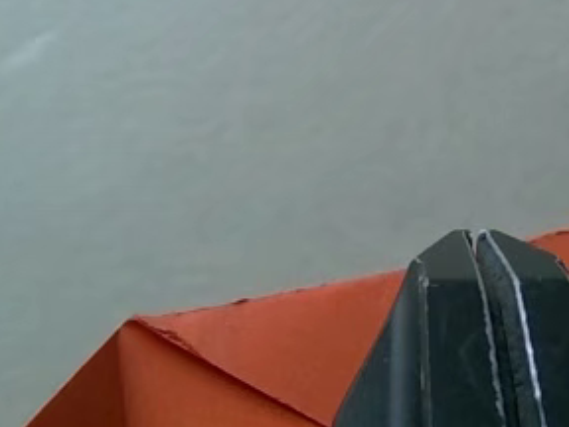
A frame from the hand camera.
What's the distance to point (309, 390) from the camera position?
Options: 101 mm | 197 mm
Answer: 101 mm
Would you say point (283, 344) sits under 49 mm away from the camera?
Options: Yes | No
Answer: No
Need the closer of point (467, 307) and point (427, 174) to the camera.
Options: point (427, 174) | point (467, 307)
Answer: point (467, 307)
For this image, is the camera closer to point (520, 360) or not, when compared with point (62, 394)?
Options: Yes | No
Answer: Yes
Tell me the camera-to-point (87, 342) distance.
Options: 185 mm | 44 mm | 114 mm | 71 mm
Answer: 114 mm
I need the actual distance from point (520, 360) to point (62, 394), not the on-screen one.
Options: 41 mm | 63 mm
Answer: 63 mm
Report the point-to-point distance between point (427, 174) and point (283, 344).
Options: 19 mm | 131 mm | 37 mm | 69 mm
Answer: 37 mm
